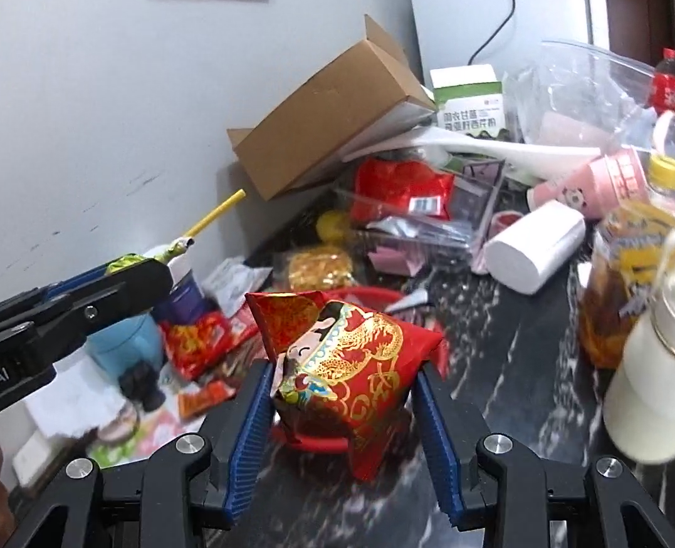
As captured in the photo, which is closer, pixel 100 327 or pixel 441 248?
pixel 100 327

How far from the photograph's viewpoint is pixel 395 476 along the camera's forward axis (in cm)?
27.7

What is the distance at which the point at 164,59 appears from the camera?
41.8 cm

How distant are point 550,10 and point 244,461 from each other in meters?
1.02

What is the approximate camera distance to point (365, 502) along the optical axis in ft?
0.86

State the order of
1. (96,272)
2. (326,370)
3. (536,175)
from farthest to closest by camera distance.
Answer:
1. (536,175)
2. (96,272)
3. (326,370)

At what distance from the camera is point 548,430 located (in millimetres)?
273

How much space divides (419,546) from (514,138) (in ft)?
2.14

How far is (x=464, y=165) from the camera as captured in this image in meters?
0.56

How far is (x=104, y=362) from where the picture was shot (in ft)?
1.20

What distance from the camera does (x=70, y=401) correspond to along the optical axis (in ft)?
1.12

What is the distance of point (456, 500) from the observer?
0.215 feet

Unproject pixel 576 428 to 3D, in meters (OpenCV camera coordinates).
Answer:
(0.204, 0.134, 0.266)

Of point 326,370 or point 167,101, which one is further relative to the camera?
point 167,101

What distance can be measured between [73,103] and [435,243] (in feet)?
1.55

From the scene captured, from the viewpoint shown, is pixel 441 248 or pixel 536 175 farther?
pixel 536 175

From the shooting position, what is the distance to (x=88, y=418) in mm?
327

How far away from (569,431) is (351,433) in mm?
269

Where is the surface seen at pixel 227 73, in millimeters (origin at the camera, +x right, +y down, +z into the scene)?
(-168, -303, 512)

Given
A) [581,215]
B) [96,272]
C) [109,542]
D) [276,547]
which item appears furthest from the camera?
[581,215]

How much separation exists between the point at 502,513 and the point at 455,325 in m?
0.36

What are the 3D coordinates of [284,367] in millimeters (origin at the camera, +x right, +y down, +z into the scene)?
(-16, 28, 111)

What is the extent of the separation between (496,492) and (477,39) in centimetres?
101.2
